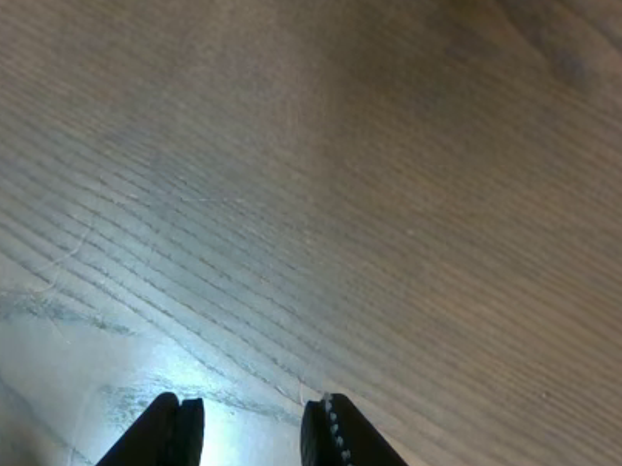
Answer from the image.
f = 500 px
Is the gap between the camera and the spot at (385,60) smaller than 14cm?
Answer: no
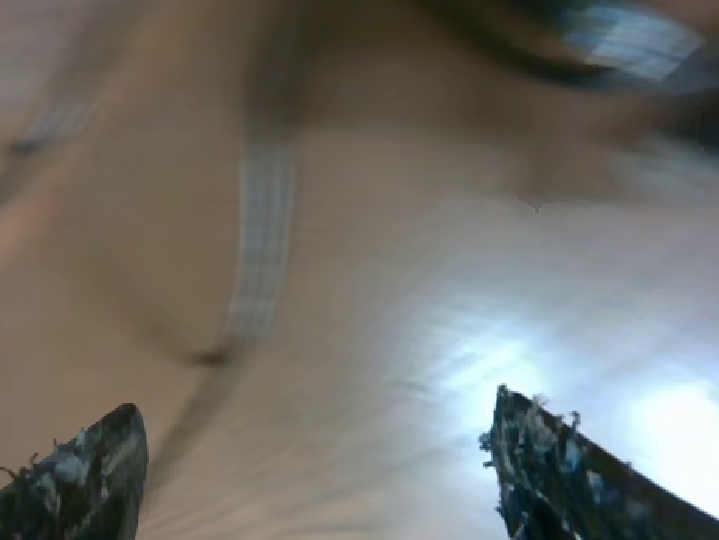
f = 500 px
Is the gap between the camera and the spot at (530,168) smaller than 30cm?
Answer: yes
